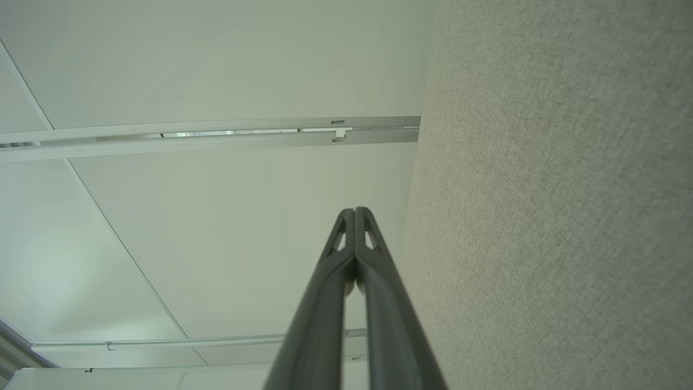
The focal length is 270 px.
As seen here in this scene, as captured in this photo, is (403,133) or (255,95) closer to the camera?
(255,95)

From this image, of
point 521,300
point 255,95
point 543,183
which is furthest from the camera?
point 255,95

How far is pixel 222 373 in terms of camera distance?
1.271 metres

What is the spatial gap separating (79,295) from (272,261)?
2.449 feet

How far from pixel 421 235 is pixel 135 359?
156.3 centimetres

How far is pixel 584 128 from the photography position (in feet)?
0.451

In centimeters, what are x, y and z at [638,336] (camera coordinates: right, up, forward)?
(13.5, -6.6, 11.5)

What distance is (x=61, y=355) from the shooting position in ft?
3.866

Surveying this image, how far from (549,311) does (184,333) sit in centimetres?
138.9

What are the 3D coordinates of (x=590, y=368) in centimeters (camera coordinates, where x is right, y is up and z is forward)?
(13.3, -9.5, 13.8)

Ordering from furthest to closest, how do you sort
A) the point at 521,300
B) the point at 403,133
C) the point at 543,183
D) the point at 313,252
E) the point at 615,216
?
the point at 313,252, the point at 403,133, the point at 521,300, the point at 543,183, the point at 615,216

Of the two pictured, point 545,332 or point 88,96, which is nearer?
point 545,332

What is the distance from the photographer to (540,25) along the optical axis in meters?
0.164

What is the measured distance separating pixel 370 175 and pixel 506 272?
1.992ft

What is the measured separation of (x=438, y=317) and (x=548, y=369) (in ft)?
0.578

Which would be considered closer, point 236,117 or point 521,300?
point 521,300

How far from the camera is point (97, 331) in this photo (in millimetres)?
1080

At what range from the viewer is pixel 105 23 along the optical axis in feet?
1.742

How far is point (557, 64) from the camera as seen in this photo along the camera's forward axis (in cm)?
15.2

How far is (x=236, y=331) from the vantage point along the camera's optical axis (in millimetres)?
1160

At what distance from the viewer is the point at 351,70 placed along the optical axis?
639 mm

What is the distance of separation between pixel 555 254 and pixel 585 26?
127 millimetres

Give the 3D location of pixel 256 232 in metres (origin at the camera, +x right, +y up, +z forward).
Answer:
(-0.288, -0.124, 0.868)
